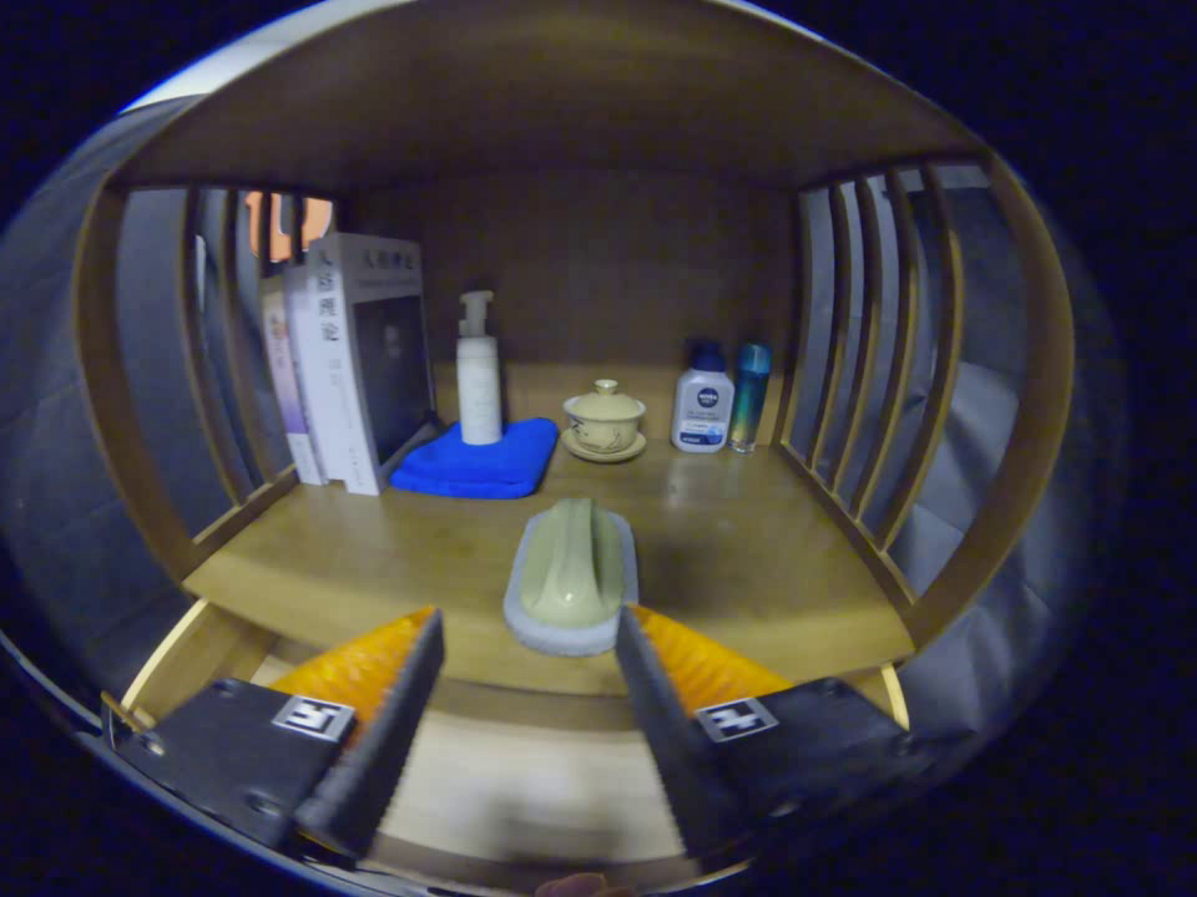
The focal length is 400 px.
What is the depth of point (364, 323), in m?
0.302
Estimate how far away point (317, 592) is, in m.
0.226
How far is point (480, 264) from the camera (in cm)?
38.5
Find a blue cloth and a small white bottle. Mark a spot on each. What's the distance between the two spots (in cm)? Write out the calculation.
Blue cloth: pixel (454, 469), depth ≈ 35.6 cm
Small white bottle: pixel (703, 403), depth ≈ 39.1 cm
Difference across the image ≈ 25.9 cm
Depth difference = 39.1 - 35.6 = 3.5 cm
Total distance = √(difference across the image² + depth difference²) = √(25.9² + 3.5²) = 26.1 cm
